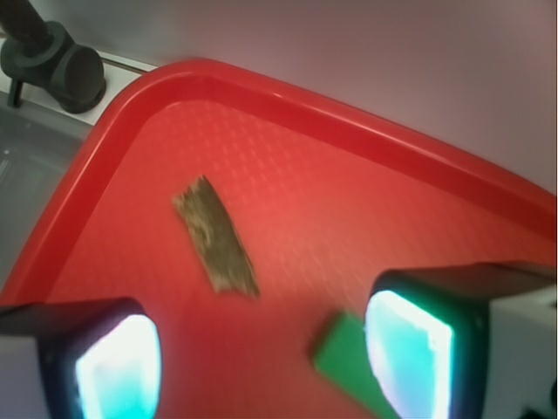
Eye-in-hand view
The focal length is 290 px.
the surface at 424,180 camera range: 15.5 centimetres.
